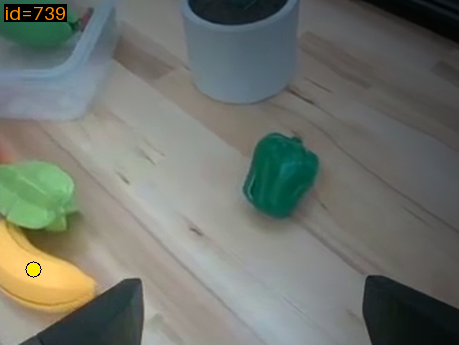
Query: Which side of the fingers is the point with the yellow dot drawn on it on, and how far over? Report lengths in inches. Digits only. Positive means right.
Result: -4.9
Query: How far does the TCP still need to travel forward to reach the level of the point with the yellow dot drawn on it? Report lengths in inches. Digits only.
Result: 6.2
